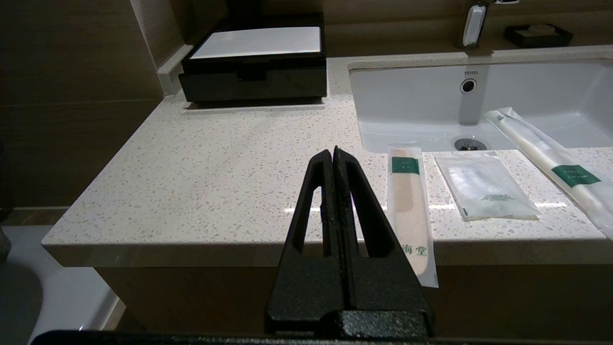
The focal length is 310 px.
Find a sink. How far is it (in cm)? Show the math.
Location: (479, 96)
Endpoints: (481, 64), (484, 144)
Size in the image = √((484 − 481)² + (144 − 64)²) = 80 px
True size ≈ 15.2 cm
Distance from the camera = focal length × true size / size in the image = 310 × 15.2 / 80 = 58.9 cm
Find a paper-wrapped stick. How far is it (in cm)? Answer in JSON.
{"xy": [409, 206], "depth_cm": 30.3}
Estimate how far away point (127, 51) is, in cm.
49.5
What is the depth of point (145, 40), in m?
0.486
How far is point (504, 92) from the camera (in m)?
0.615
